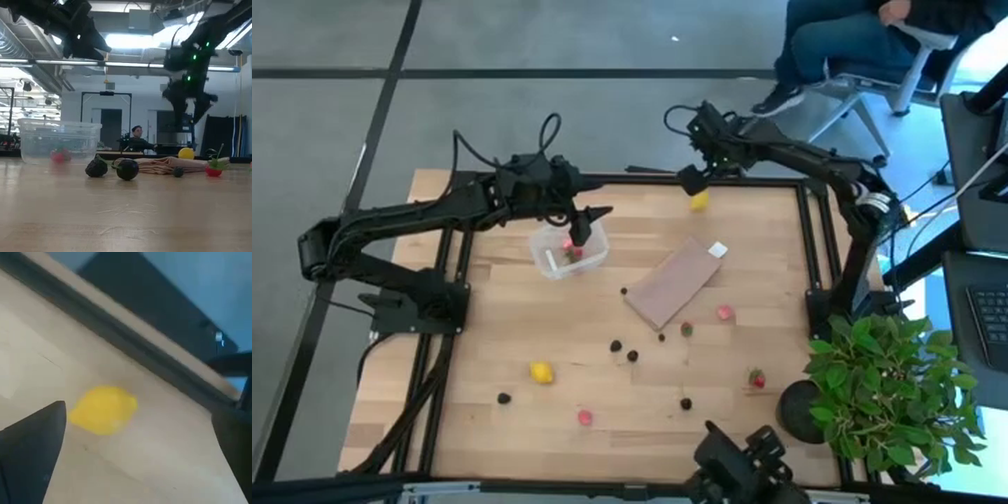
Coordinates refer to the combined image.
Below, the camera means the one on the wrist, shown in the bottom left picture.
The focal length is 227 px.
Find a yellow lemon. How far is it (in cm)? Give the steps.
Position in the image: (103, 409)
Edge pixels: (89, 431), (118, 387)
Size in pixels = sqrt((118 - 89)^2 + (431 - 387)^2) = 53 px
True size ≈ 5.3 cm
Depth = focal length * true size / size in pixels = 227 * 5.3 / 53 = 22.7 cm
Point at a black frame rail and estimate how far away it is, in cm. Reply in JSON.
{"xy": [128, 343], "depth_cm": 22.0}
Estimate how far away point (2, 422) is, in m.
0.219
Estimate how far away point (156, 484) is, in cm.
22.9
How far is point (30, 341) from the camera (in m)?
0.221
